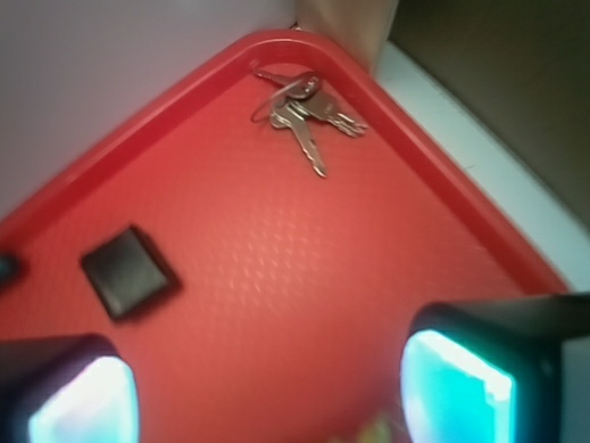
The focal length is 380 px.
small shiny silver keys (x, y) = (305, 108)
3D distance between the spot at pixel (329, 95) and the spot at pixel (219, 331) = 17.0 cm
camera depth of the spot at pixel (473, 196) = 22.3 cm
